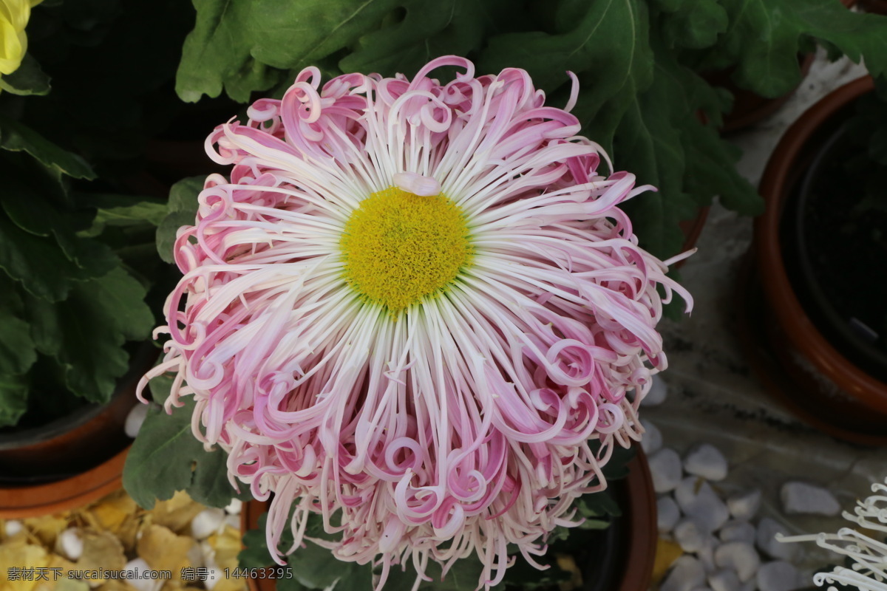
Jaw opening for the yellow flower center, in metres? Digits only. 0.032
Which of these is closer to the viewer: the yellow flower center or the white pebble @ (701, 503)? yellow flower center
What's the length of the vector from the white pebble @ (701, 503) to the yellow flower center @ (403, 247), in metres? Digits only. 0.265
